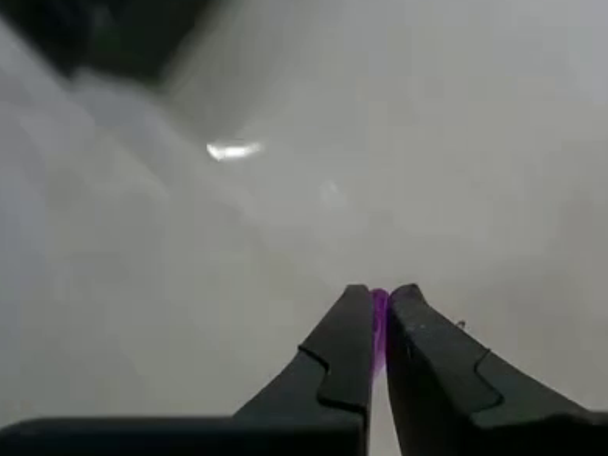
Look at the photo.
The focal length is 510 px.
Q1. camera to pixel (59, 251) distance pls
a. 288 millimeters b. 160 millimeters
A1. a

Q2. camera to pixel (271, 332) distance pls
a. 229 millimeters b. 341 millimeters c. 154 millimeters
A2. a

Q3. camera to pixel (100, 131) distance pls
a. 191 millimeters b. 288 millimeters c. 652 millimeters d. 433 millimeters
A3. b

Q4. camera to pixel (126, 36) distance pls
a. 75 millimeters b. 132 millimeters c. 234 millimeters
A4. c

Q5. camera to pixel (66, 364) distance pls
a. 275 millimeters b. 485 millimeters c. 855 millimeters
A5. a

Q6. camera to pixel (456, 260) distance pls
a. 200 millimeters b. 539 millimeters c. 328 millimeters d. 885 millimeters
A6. a

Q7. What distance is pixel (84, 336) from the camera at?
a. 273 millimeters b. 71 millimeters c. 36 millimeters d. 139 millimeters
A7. a

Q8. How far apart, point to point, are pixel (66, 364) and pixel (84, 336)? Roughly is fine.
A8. 19 millimeters

